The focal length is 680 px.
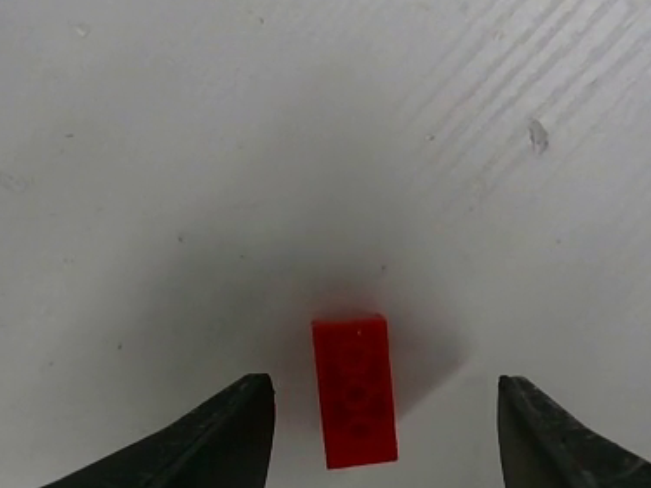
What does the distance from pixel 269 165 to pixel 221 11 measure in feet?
0.093

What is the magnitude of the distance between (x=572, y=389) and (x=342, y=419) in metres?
0.062

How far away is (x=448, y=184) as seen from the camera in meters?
0.139

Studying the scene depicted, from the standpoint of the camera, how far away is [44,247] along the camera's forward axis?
5.47 inches

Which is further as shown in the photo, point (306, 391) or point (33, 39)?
point (306, 391)

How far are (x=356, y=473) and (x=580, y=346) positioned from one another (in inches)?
2.55

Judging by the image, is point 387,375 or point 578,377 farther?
point 578,377

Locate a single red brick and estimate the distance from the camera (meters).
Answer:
(353,391), 0.141 meters

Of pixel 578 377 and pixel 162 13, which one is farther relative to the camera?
pixel 578 377

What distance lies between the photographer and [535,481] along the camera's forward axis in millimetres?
97

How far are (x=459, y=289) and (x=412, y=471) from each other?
54 mm

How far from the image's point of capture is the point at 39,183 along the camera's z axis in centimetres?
13.4

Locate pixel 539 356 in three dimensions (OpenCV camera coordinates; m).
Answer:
(0.052, 0.027, 0.158)

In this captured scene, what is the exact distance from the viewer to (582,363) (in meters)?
0.160

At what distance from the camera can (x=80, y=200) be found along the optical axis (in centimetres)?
13.5

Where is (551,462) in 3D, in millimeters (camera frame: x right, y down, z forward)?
(31, 30, 88)

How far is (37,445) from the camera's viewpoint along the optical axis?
0.519ft

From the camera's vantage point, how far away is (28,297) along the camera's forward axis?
143 millimetres
